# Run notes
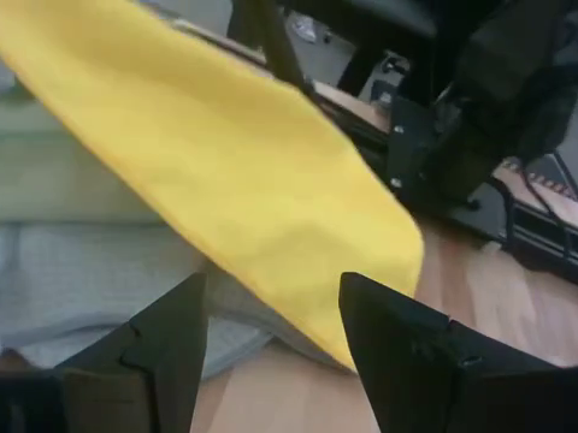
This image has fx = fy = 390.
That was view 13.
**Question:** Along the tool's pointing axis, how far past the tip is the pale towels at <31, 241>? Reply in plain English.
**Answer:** The pale towels at <31, 241> lie ahead of the gripper tips, along the gripper axis, by 9 cm.

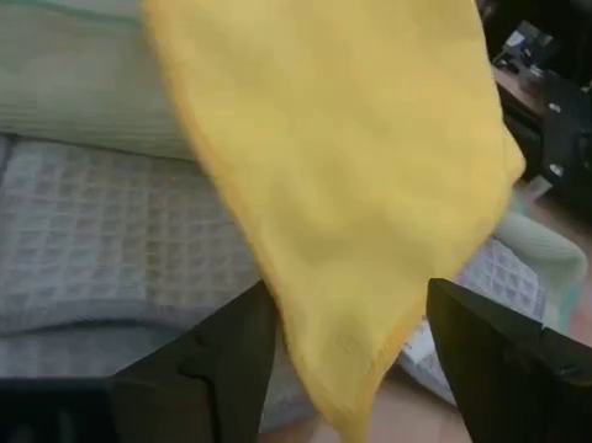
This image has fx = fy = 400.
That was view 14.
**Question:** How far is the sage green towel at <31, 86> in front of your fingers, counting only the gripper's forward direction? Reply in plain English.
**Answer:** The gripper's remaining advance to be level with the sage green towel at <31, 86> is 4 cm.

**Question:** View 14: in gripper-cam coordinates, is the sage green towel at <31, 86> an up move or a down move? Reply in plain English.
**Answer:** Going by the hand-eye camera, the hand must shift toward the sage green towel at <31, 86> up.

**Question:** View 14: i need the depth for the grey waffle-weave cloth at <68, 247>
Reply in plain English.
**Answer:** The picture puts the grey waffle-weave cloth at <68, 247> at a depth of 11 cm.

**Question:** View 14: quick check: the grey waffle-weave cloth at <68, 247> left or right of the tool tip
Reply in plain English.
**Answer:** To grasp the grey waffle-weave cloth at <68, 247>, the jaws have to slide left.

